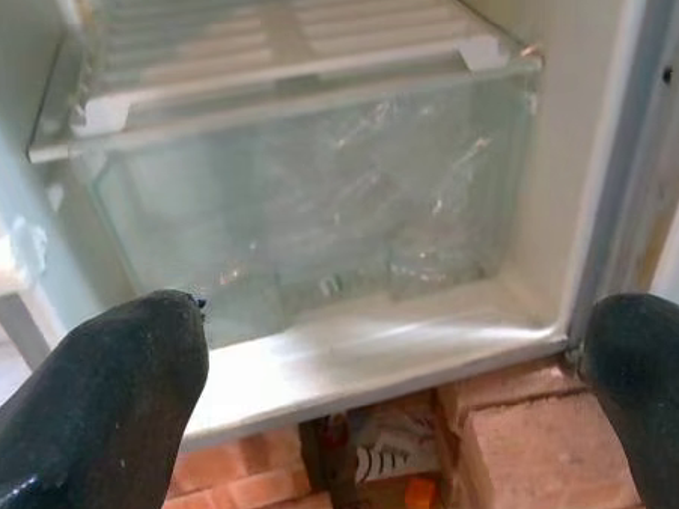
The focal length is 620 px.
Of pixel (462,451) and the crisper drawer near (312,201), the one in front from the camera's view is the crisper drawer near (312,201).
Pixel (372,347) is at a depth of 555 mm.
Pixel (232,303) appears at a camera distance of 548 mm.
The distance between the lens and pixel (348,441) is 760 mm.
Of pixel (66,133) and pixel (548,448), the shallower in depth is pixel (66,133).
The picture puts pixel (324,222) at a depth of 522 mm.
